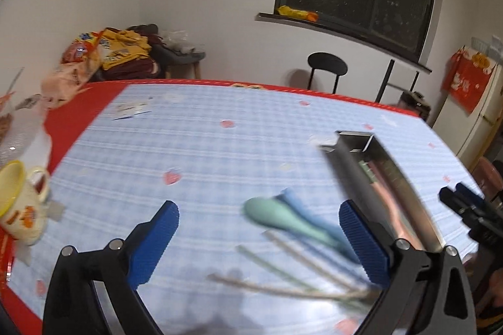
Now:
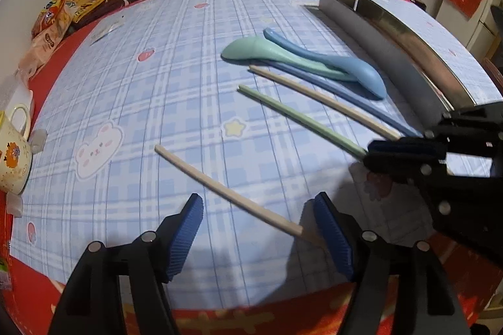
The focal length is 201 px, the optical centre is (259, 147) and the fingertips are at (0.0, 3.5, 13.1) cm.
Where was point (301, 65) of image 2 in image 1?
[308, 234]
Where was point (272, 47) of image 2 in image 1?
[288, 216]
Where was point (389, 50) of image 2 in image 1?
[383, 208]
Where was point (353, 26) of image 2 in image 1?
[359, 182]
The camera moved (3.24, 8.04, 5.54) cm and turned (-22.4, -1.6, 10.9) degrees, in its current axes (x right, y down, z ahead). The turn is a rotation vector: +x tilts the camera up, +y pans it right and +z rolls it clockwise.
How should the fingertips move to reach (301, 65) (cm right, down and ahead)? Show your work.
Same point in image 1: (308, 234)
Lens distortion: too large to triangulate
Estimated depth ~ 18.2 cm
Right of the camera ~ 4.1 cm
Down from the camera ~ -8.0 cm
Offset = (right, down, depth) - fingertips = (4.1, -8.0, 18.2) - (0.0, 3.5, 13.1) = (4.1, -11.5, 5.1) cm
If I closed now, would that point be between the fingertips? no
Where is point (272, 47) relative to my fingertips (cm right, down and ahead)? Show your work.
Same point in image 1: (288, 216)
Lens distortion: too large to triangulate
Estimated depth ~ 18.2 cm
Right of the camera ~ 1.2 cm
Down from the camera ~ -10.0 cm
Offset = (right, down, depth) - fingertips = (1.2, -10.0, 18.2) - (0.0, 3.5, 13.1) = (1.2, -13.5, 5.1) cm
If I closed now, would that point be between the fingertips? no
